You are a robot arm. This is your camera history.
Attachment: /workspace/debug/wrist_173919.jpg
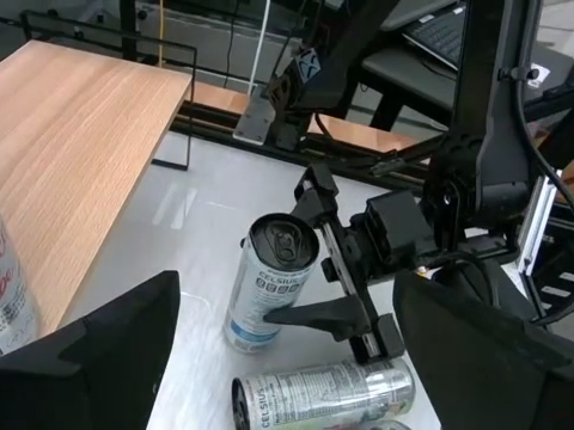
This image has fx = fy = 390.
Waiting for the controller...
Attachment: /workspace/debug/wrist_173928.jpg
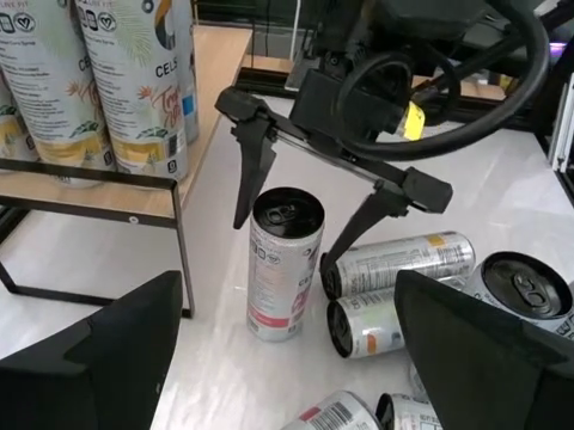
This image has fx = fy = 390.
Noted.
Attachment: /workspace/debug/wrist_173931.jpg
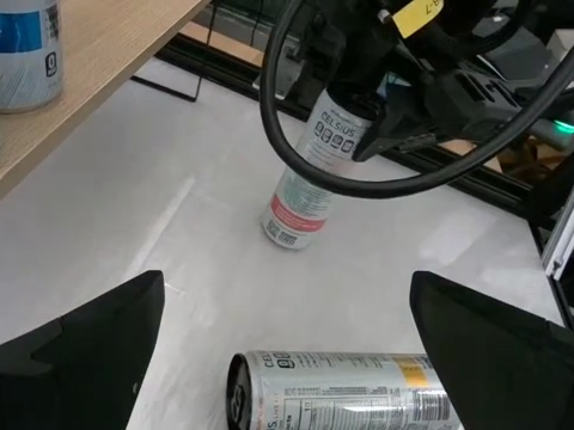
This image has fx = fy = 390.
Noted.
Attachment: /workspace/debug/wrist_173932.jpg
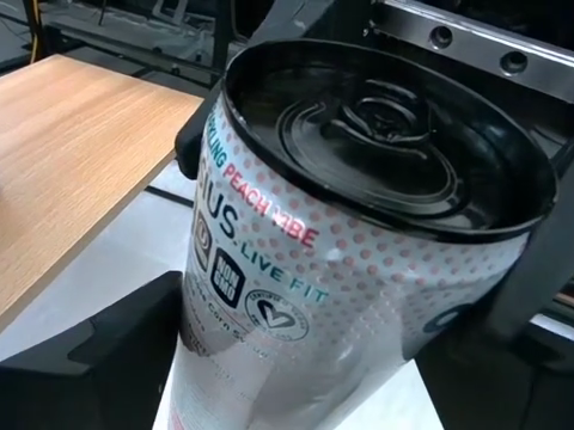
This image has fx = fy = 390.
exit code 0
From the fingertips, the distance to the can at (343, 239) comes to 6 centimeters.
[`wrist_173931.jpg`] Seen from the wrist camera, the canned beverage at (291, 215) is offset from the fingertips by 3 centimeters right.
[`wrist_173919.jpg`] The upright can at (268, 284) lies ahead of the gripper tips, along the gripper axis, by 16 centimeters.
